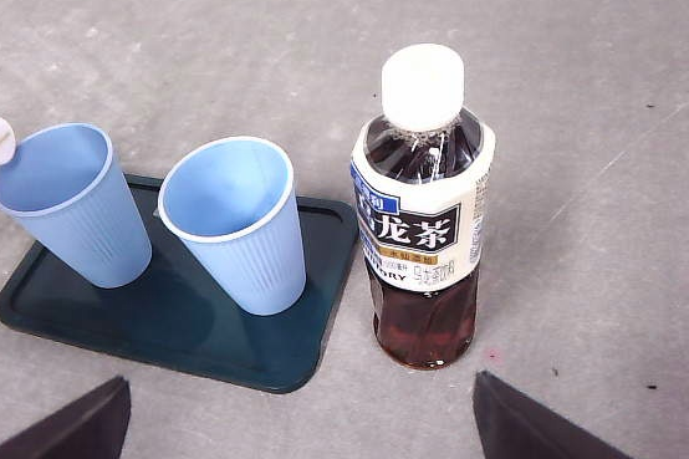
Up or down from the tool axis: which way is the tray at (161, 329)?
down

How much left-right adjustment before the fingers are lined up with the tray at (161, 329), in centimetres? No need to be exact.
10 cm left

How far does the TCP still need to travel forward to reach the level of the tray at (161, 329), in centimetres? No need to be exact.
roughly 26 cm

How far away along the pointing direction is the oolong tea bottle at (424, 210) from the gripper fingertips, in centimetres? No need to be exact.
roughly 12 cm

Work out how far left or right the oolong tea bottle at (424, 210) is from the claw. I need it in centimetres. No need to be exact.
5 cm right

